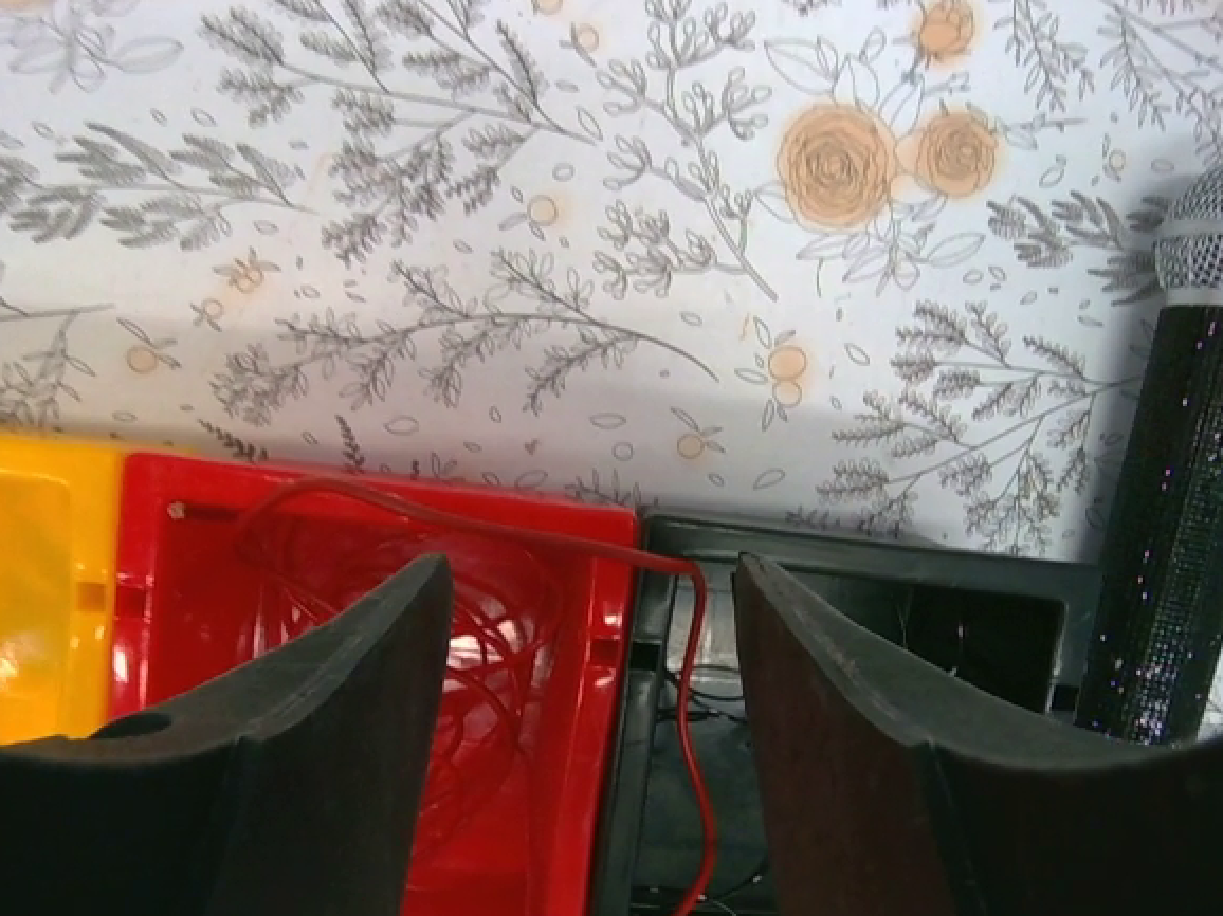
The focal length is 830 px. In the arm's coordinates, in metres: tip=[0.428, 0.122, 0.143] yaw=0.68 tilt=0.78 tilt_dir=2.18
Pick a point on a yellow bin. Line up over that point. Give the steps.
Yellow bin: at (17, 510)
Going straight down, the gripper lands at: (579, 525)
Error right in the image ~ -0.174 m
Error up in the image ~ -0.006 m
Image right, in the arm's axes = (cos(yaw), sin(yaw)) = (cos(0.68), sin(0.68)) = (0.778, 0.629)
Image up, in the arm's axes = (-sin(yaw), cos(yaw)) = (-0.629, 0.778)
Move = error right * image right + error up * image up = -0.174 * (0.778, 0.629) + (-0.006) * (-0.629, 0.778) = (-0.132, -0.114) m
Goal = tip + move = (0.428, 0.122) + (-0.132, -0.114) = (0.296, 0.008) m
Length of the move = sqrt((-0.132)**2 + (-0.114)**2) = 0.174 m
Lined up to begin with (within 0.02 m)? 0.174 >= 0.02, so no
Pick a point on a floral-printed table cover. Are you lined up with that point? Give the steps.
Floral-printed table cover: at (771, 233)
Going straight down, the gripper lands at: (579, 525)
Error right in the image ~ 0.067 m
Error up in the image ~ 0.082 m
Image right, in the arm's axes = (cos(yaw), sin(yaw)) = (cos(0.68), sin(0.68)) = (0.778, 0.629)
Image up, in the arm's axes = (-sin(yaw), cos(yaw)) = (-0.629, 0.778)
Move = error right * image right + error up * image up = 0.067 * (0.778, 0.629) + 0.082 * (-0.629, 0.778) = (0.001, 0.106) m
Goal = tip + move = (0.428, 0.122) + (0.001, 0.106) = (0.429, 0.228) m
Length of the move = sqrt(0.001**2 + 0.106**2) = 0.106 m
Lined up (within 0.02 m)? 0.106 >= 0.02, so no
